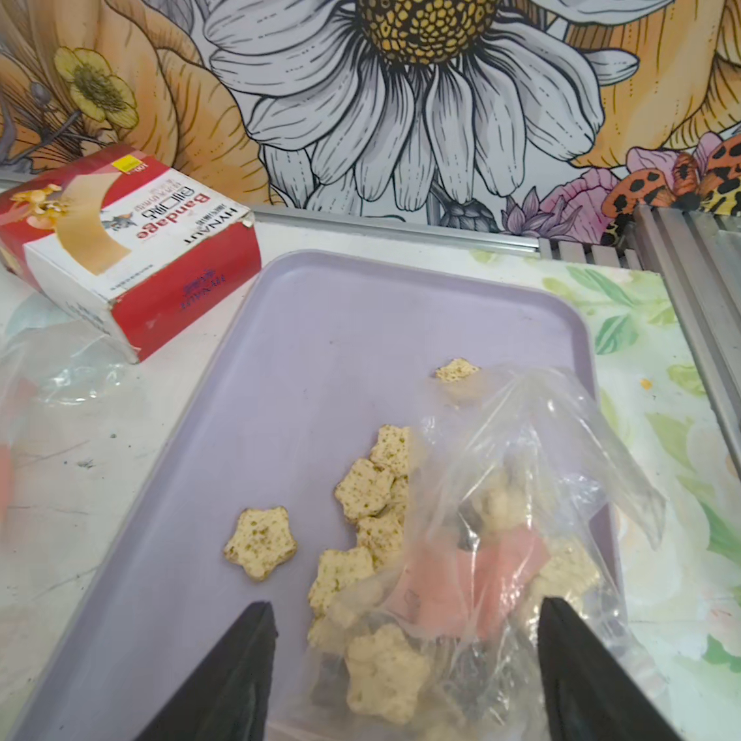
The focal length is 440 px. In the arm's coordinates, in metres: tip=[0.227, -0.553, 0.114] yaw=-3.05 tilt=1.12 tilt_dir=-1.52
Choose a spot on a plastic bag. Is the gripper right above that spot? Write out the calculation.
Plastic bag: pixel (418, 702)
Where the gripper would land: (392, 673)
Error right in the image ≈ 0.010 m
Error up in the image ≈ -0.008 m
Image right, in the arm's axes = (cos(yaw), sin(yaw)) = (cos(-3.05), sin(-3.05)) = (-0.996, -0.091)
Image up, in the arm's axes = (-sin(yaw), cos(yaw)) = (0.091, -0.996)
Move = error right × image right + error up × image up = 0.010 × (-0.996, -0.091) + (-0.008) × (0.091, -0.996) = (-0.011, 0.007) m
New position = tip + move = (0.227, -0.553) + (-0.011, 0.007) = (0.216, -0.546) m
Distance to move = √((-0.011)² + 0.007²) = 0.013 m
Lined up (within 0.02 m)? 0.013 < 0.02, so yes
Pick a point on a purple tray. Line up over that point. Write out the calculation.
Purple tray: pixel (344, 330)
Where the gripper would land: (392, 673)
Error right in the image ≈ -0.034 m
Error up in the image ≈ 0.181 m
Image right, in the arm's axes = (cos(yaw), sin(yaw)) = (cos(-3.05), sin(-3.05)) = (-0.996, -0.091)
Image up, in the arm's axes = (-sin(yaw), cos(yaw)) = (0.091, -0.996)
Move = error right × image right + error up × image up = -0.034 × (-0.996, -0.091) + 0.181 × (0.091, -0.996) = (0.050, -0.177) m
New position = tip + move = (0.227, -0.553) + (0.050, -0.177) = (0.277, -0.730) m
Distance to move = √(0.050² + (-0.177)²) = 0.184 m
Already lined up (within 0.02 m)? 0.184 ≥ 0.02, so no
